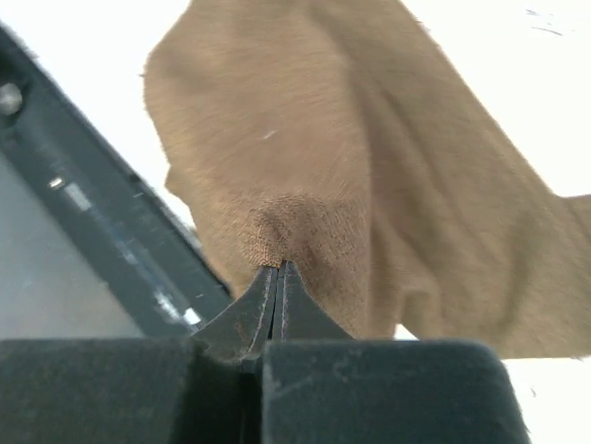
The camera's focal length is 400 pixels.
Camera-to-spot at (198, 76) range? Report lengths in cm.
Approx. 26.0 cm
Which sits closer to the camera, the spot at (308, 90) or the spot at (173, 50), in this frame?
The spot at (308, 90)
Distance of the spot at (198, 76) relative to the spot at (556, 274)? Report lengths in cm.
Approx. 25.2 cm
How far does the camera sit from the spot at (268, 37)? Report lengths in cm.
Approx. 25.1 cm
